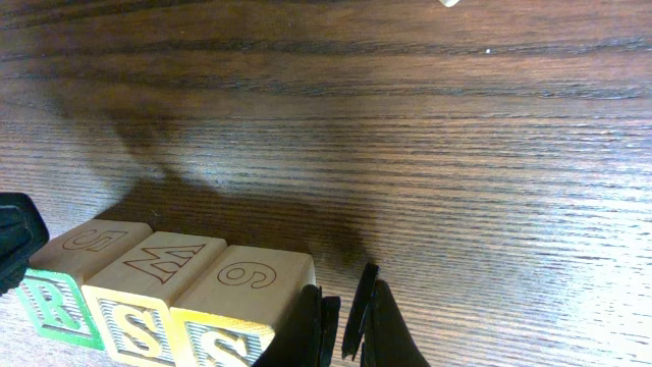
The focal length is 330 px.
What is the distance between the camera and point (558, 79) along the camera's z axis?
69 millimetres

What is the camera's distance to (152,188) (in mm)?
113

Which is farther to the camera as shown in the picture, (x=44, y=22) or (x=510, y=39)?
(x=44, y=22)

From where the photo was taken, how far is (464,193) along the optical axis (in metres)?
0.084

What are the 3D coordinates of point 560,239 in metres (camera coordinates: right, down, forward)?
(0.059, 0.014, 0.082)

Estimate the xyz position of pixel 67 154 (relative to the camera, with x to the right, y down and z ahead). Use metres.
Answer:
(-0.093, -0.010, 0.119)

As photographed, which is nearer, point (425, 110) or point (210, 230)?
point (425, 110)

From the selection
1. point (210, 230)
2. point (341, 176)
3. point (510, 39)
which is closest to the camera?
point (510, 39)

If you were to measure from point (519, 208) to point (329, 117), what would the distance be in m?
0.053

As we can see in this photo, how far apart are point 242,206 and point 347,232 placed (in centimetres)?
3.4

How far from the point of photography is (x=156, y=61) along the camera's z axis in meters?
0.094

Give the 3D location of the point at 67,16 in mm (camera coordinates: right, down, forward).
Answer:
(-76, -49, 97)

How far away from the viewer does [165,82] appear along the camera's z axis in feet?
0.315

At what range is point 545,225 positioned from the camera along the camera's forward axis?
81mm

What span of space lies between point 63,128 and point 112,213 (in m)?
0.034

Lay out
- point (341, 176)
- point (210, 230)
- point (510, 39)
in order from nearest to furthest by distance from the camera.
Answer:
point (510, 39) → point (341, 176) → point (210, 230)

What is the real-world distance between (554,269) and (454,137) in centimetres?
4.4

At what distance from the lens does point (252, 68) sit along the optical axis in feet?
0.286

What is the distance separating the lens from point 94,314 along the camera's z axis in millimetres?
96

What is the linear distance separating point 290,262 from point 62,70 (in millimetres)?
95

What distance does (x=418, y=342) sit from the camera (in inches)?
4.18

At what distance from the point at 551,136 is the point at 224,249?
0.320 ft

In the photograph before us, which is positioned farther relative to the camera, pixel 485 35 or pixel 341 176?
pixel 341 176
